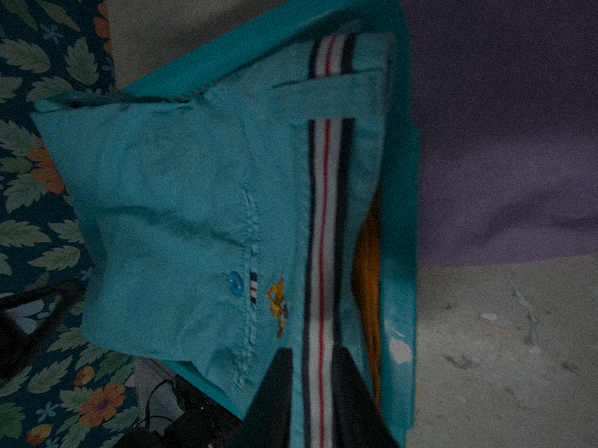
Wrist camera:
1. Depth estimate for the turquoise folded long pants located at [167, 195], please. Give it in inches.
7.9 in
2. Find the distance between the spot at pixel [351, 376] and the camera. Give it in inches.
3.0 in
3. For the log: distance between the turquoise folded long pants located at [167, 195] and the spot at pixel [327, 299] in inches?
6.4 in
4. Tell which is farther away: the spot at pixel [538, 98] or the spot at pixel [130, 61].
the spot at pixel [130, 61]
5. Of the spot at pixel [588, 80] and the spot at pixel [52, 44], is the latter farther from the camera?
yes
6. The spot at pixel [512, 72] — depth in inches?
5.8 in
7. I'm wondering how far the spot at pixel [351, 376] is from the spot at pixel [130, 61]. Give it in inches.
19.9 in
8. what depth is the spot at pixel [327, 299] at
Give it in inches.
4.0 in
